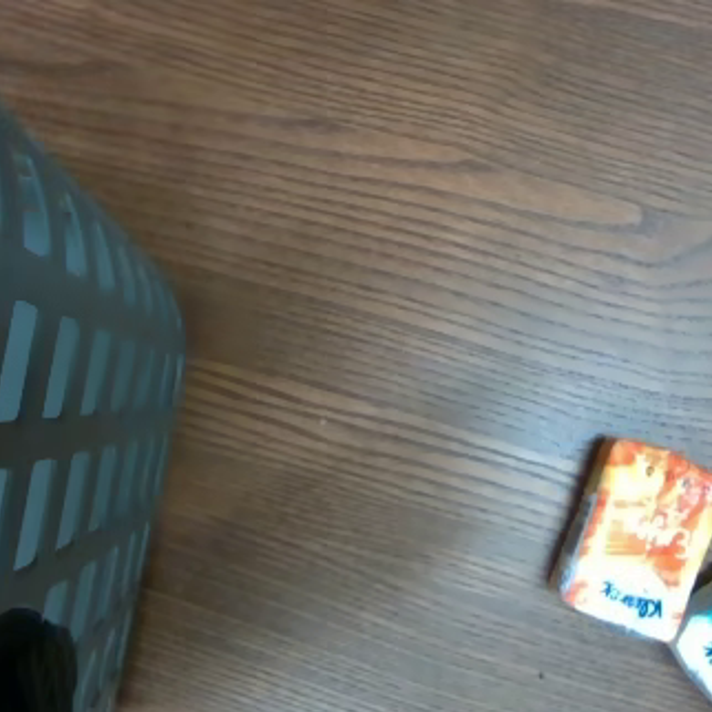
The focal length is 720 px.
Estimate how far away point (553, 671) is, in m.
0.331
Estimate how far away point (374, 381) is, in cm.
33.5
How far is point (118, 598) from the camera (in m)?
0.286
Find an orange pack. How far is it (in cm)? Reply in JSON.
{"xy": [655, 498], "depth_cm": 30.5}
